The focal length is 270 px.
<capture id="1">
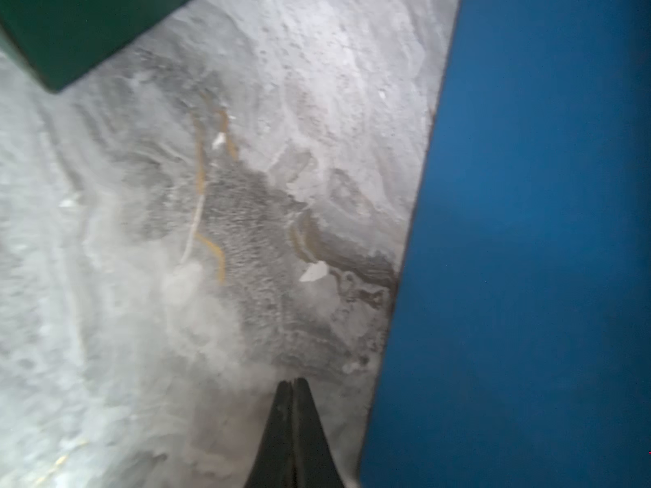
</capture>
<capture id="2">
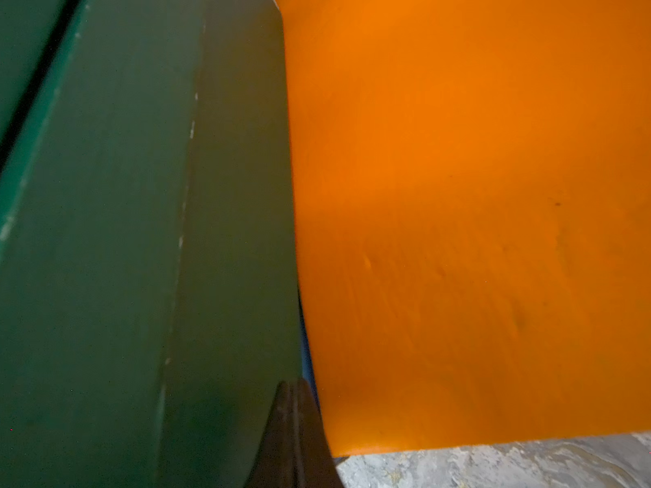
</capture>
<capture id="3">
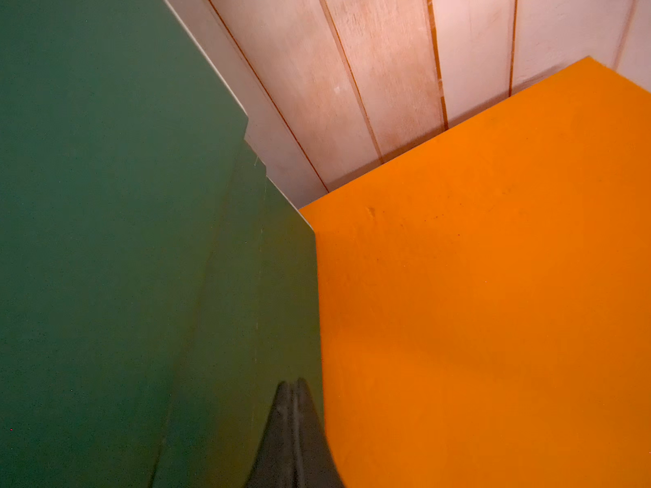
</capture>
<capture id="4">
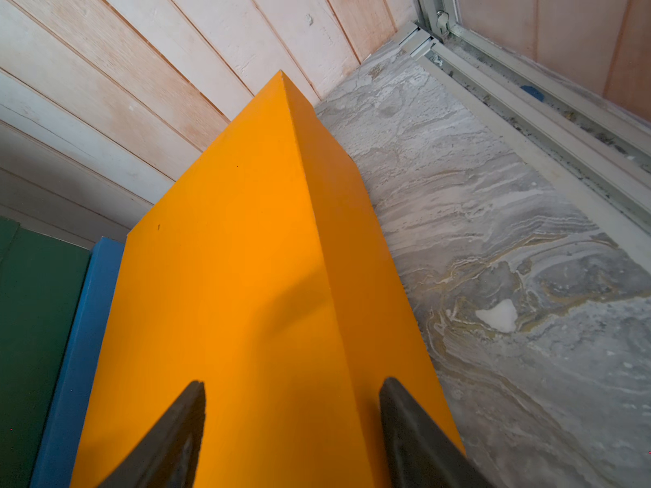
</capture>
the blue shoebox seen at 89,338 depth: 0.281 meters.
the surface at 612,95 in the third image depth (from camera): 0.186 meters.
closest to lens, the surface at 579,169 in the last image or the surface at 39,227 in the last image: The surface at 579,169 in the last image.
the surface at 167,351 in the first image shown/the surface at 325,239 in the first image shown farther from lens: The surface at 325,239 in the first image shown.
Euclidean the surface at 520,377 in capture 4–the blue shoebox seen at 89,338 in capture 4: 0.395 meters.
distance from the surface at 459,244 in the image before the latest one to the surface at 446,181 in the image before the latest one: 0.049 meters.
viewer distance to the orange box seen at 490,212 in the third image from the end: 0.125 meters.
